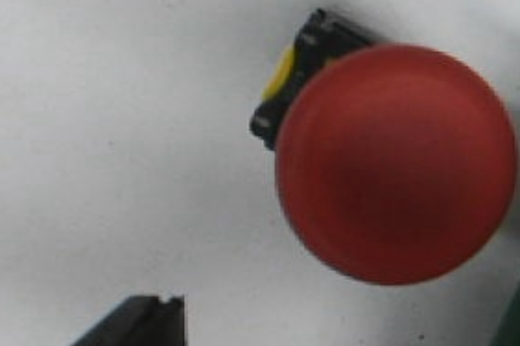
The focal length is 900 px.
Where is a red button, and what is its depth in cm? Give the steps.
Location: (399, 161)
Edges: (277, 165), (515, 165)
Size in pixels = 515 - 277 = 238 px
True size ~ 3.8 cm
Distance = focal length * true size / size in pixels = 900 * 3.8 / 238 = 14.4 cm
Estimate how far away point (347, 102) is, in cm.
13.8
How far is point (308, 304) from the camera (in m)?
0.223
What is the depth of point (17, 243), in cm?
21.0
